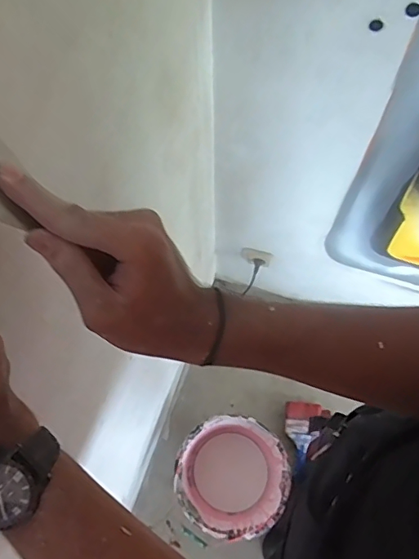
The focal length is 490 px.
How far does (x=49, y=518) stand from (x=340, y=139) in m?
0.70

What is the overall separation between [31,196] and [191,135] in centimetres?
50.3

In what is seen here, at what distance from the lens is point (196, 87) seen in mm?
667

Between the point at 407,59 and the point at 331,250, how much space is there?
0.59 m

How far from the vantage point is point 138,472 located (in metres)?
1.29

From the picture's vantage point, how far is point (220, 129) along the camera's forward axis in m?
0.86

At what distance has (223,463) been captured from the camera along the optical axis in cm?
145.2

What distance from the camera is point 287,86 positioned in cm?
70.9

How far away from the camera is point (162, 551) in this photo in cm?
32.6

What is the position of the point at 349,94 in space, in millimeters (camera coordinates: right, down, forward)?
(193, -258, 687)

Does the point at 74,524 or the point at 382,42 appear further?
the point at 382,42

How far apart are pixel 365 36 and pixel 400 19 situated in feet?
0.15

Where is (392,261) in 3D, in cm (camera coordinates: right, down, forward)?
(41.5, -4.2, 113.8)

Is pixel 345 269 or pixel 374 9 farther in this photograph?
pixel 345 269

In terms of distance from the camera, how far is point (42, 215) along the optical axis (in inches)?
10.62

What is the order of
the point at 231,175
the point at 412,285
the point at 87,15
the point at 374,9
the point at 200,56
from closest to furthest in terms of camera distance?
the point at 87,15
the point at 374,9
the point at 200,56
the point at 231,175
the point at 412,285

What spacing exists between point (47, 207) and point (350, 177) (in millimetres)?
742

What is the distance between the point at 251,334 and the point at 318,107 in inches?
19.69

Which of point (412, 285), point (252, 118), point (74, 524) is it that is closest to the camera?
point (74, 524)

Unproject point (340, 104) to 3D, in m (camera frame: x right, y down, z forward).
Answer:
(0.188, -0.253, 0.715)

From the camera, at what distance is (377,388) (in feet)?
1.23

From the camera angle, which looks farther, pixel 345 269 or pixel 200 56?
pixel 345 269

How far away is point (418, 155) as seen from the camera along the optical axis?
0.78 meters
